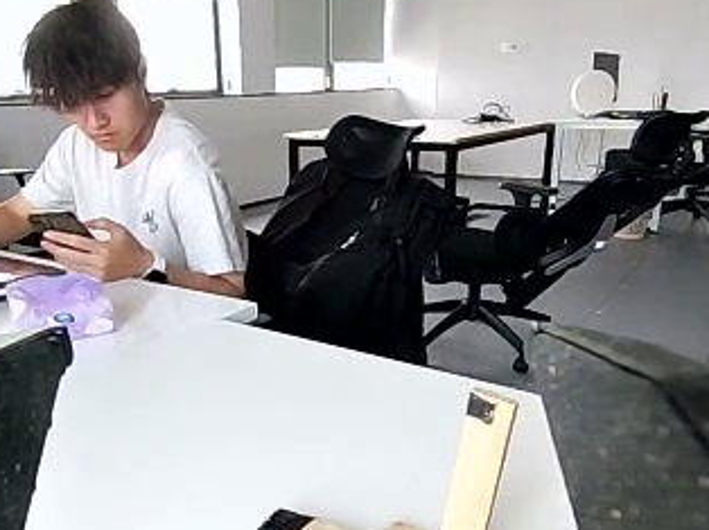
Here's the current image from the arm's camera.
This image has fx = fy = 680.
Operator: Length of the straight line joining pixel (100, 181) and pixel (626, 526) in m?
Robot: 1.246 m
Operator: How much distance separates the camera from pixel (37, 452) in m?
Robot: 0.084 m
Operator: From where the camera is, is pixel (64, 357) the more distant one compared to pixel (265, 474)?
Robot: no
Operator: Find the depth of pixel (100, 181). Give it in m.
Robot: 1.207 m
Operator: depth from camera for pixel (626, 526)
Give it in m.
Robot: 0.075 m
